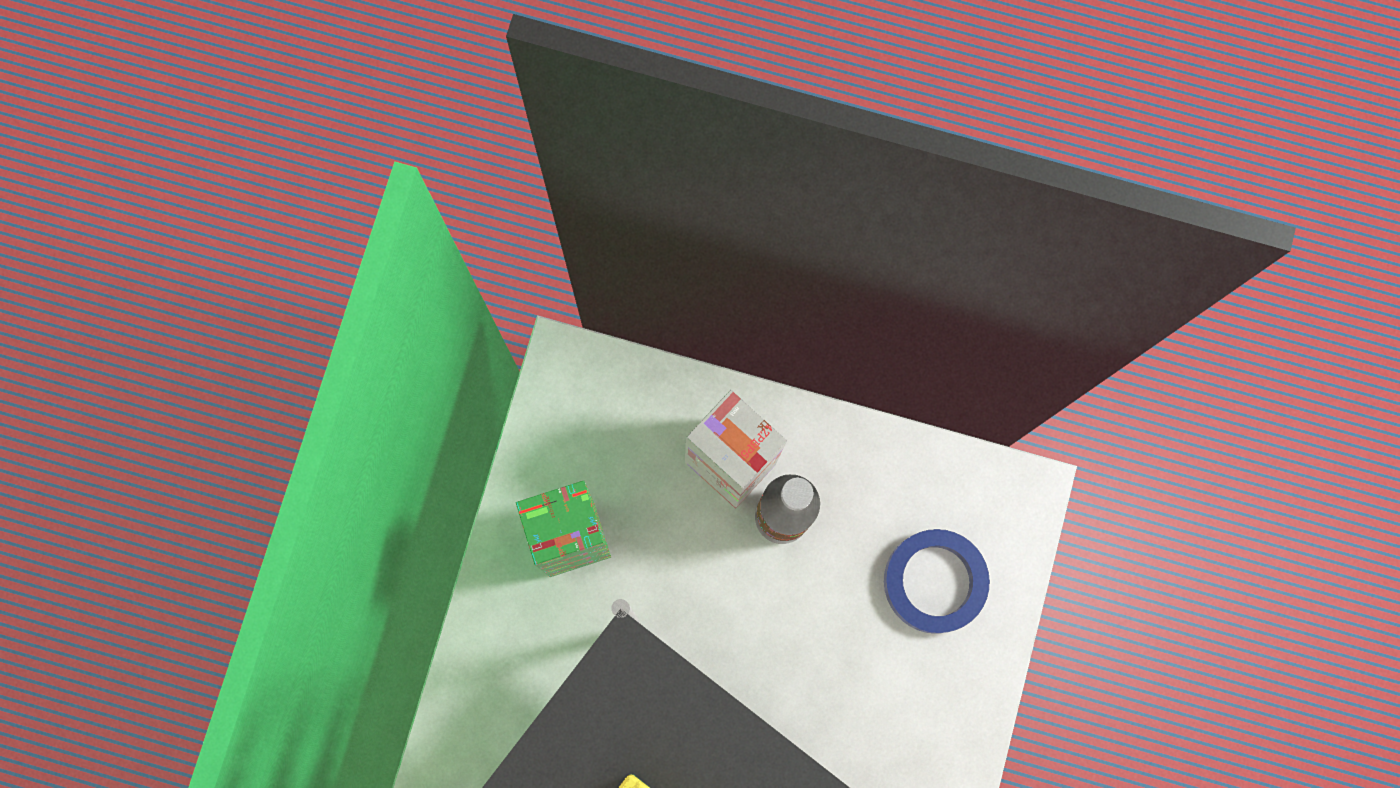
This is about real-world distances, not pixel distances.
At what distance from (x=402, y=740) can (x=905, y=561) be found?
31.90 inches

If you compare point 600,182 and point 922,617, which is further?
point 922,617

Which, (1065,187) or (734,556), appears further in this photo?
(734,556)

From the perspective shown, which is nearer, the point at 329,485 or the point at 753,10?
the point at 329,485

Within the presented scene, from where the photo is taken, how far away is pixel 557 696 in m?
1.19

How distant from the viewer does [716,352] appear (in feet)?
7.47

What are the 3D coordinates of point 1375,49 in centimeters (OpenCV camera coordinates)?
(116.5, -59.4, 278.8)

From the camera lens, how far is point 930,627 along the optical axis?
5.704ft

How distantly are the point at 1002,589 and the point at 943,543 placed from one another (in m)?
0.09

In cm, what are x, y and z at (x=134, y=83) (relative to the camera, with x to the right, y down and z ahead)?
(-95.9, -52.7, 274.3)

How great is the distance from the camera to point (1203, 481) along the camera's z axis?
2.65 meters

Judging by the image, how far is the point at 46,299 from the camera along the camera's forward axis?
267.6 cm

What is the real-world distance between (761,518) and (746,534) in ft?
0.32

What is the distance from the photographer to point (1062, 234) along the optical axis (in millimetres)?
1386

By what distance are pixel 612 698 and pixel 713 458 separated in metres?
0.44

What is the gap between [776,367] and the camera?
2261mm

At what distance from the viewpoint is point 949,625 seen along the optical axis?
1739 millimetres
